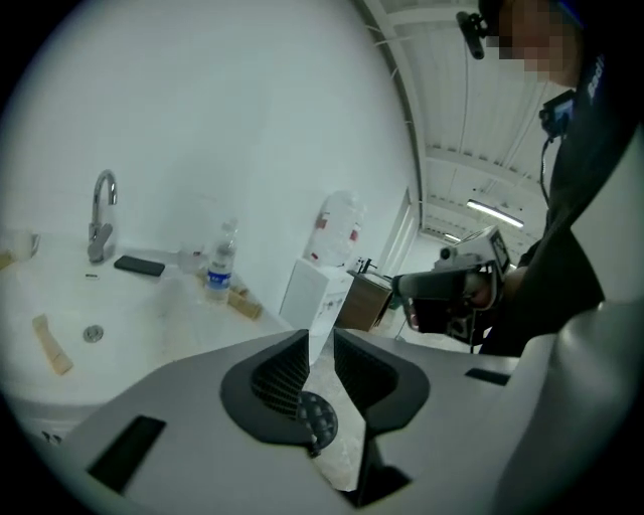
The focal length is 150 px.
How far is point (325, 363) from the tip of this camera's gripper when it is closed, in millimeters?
1393

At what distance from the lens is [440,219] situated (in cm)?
379.4

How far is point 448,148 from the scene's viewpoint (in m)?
1.59

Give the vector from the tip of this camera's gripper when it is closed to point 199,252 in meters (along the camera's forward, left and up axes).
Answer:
(0.329, 0.428, 0.070)

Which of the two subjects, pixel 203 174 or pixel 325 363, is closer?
pixel 203 174

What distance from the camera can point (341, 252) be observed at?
89.1 cm

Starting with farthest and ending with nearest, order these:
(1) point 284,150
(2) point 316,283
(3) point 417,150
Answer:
1. (3) point 417,150
2. (2) point 316,283
3. (1) point 284,150

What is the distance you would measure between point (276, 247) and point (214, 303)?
0.48 m

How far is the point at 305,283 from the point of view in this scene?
0.90 m

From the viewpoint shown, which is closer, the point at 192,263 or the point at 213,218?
the point at 192,263

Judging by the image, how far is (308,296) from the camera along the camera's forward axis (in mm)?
886

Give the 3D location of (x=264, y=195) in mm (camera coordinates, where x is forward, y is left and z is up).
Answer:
(625, 259, 277)

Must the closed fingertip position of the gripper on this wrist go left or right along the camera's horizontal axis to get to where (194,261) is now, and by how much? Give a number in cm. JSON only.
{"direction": "left", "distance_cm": 44.7}

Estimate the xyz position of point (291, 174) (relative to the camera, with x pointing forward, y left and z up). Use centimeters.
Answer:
(68.0, 15.1, 40.7)

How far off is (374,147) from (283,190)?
99.5cm

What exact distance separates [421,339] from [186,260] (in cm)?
311.7

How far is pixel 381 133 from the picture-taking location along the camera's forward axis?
1.10 metres

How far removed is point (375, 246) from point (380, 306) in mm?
875

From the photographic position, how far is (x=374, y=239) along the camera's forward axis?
186.9 centimetres

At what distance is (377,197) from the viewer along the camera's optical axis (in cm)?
150.3

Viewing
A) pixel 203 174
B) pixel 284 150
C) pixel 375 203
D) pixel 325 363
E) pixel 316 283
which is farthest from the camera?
pixel 375 203

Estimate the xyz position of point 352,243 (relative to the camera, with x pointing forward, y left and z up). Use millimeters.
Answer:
(894, -181, 83)

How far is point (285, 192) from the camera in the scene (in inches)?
27.59

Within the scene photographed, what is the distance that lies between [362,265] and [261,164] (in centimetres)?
149.6

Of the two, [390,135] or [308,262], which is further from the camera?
[390,135]

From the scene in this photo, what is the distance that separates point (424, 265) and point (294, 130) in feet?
16.28

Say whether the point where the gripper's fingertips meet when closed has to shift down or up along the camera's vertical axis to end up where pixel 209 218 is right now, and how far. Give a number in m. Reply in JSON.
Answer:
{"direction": "up", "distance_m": 0.202}
